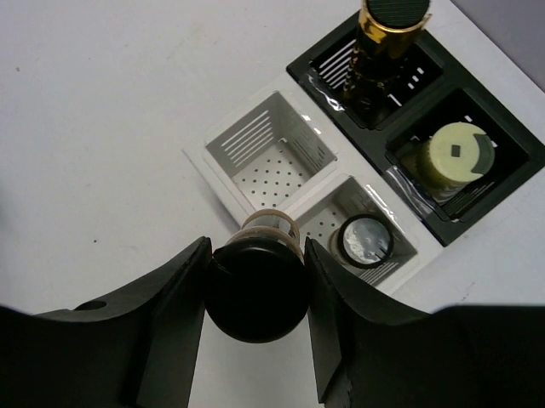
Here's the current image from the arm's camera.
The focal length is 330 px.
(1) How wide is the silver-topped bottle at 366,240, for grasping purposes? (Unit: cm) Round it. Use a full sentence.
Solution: The silver-topped bottle at 366,240 is roughly 4 cm across.
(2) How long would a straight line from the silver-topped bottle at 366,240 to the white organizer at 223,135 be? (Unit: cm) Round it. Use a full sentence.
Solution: distance from the silver-topped bottle at 366,240 to the white organizer at 223,135 is roughly 14 cm
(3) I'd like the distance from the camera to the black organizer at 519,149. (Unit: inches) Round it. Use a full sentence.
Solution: The z-distance from the camera to the black organizer at 519,149 is 10 in.
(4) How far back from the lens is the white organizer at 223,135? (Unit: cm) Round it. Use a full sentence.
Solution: The white organizer at 223,135 sits 27 cm from the camera.
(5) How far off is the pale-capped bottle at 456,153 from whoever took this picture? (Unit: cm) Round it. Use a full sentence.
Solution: From where the picture was taken, the pale-capped bottle at 456,153 is about 25 cm away.
